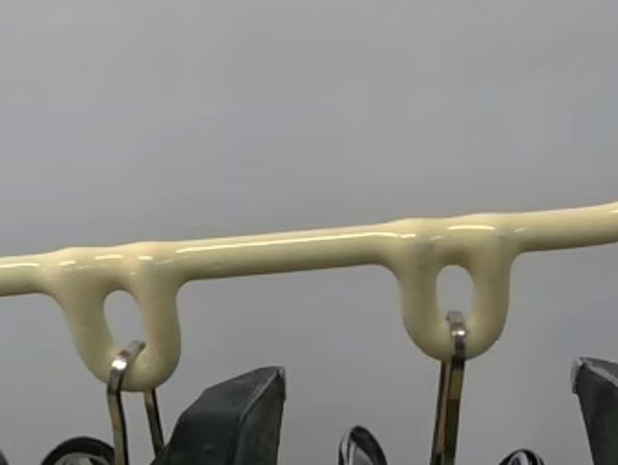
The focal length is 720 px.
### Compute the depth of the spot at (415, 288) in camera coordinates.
approximately 11.2 centimetres

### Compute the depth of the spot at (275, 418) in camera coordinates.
approximately 10.2 centimetres

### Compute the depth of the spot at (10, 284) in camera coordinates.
approximately 12.3 centimetres

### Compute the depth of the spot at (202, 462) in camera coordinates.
approximately 7.3 centimetres

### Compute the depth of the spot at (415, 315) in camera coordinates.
approximately 11.4 centimetres

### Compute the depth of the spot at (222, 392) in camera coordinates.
approximately 9.3 centimetres

